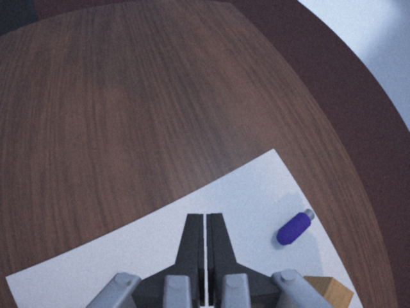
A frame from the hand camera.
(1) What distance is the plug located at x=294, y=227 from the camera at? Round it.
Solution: 18 cm
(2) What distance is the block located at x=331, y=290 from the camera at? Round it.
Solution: 14 cm
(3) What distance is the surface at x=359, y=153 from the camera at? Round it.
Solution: 170 cm
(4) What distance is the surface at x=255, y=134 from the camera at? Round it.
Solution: 25 cm
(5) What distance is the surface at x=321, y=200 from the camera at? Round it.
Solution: 23 cm
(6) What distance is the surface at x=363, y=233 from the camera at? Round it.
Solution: 23 cm
